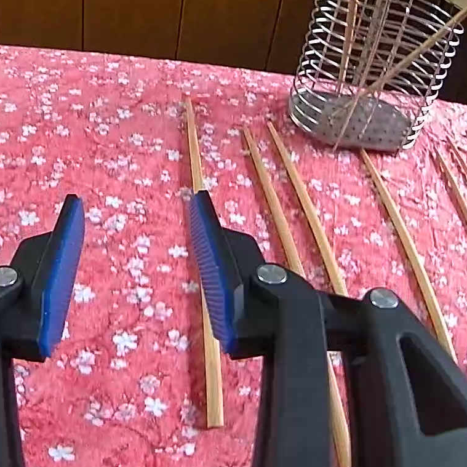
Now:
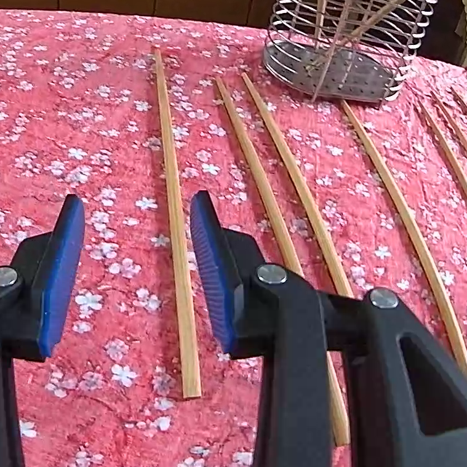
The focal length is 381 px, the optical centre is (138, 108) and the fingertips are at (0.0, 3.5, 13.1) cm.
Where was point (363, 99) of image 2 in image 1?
[382, 148]
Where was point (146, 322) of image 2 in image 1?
[176, 360]
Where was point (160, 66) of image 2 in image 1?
[191, 115]
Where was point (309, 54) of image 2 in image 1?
[331, 103]
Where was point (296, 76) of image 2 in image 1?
[318, 126]
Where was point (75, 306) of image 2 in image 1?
[112, 344]
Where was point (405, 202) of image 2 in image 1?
[415, 249]
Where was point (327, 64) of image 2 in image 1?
[349, 113]
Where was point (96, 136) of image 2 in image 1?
[131, 184]
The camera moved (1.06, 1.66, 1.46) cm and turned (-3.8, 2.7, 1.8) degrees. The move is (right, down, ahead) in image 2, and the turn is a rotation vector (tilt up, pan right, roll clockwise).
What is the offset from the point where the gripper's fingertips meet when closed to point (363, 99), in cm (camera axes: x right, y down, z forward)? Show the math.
Match in image 1: (382, 148)
Lens distortion: too large to triangulate
Depth by eye ≈ 27.8 cm
Right of the camera ≈ 18.8 cm
Down from the camera ≈ -0.8 cm
Offset = (right, down, depth) - fingertips = (18.8, -0.8, 27.8) - (0.0, 3.5, 13.1) = (18.8, -4.3, 14.7) cm
Between the fingers? no
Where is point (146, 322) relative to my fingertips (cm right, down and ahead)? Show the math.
Match in image 1: (176, 360)
Lens distortion: too large to triangulate
Depth by eye ≈ 14.1 cm
Right of the camera ≈ 0.3 cm
Down from the camera ≈ 8.9 cm
Offset = (right, down, depth) - fingertips = (0.3, 8.9, 14.1) - (0.0, 3.5, 13.1) = (0.3, 5.4, 1.0) cm
Between the fingers? no
